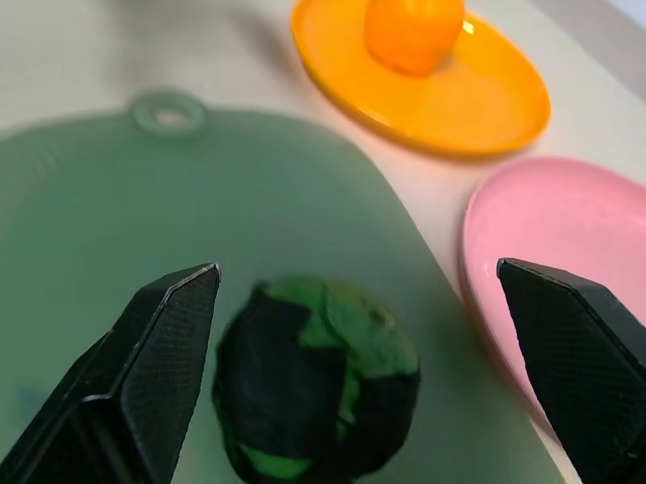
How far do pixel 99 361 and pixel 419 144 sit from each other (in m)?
0.225

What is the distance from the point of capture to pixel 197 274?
8.8cm

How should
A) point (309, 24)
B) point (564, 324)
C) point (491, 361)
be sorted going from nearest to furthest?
point (564, 324), point (491, 361), point (309, 24)

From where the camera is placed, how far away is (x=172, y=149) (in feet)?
0.648

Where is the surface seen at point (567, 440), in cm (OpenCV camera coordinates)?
(4.6, 3.7, 7.3)

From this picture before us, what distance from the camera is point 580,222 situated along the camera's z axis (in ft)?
0.809

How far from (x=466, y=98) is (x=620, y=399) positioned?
0.276 meters

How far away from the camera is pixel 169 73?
0.753ft

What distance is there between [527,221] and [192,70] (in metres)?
0.219

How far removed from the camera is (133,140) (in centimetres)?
19.4

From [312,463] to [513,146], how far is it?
0.236m

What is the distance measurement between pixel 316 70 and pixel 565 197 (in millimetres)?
182

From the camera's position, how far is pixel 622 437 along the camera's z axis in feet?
0.199

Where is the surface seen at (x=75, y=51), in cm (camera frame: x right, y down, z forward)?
(-13.5, -10.5, 21.9)

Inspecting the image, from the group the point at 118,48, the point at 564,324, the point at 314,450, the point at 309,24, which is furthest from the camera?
the point at 309,24

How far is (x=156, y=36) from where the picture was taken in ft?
0.806

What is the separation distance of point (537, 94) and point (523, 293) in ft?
0.932

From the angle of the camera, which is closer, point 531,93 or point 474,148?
point 474,148

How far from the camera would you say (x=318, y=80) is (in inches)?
10.07

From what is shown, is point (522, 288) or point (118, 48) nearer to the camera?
point (522, 288)

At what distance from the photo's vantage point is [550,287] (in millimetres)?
80

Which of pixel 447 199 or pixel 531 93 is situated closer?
pixel 447 199

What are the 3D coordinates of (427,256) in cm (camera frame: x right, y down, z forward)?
(5.6, 0.8, 20.3)
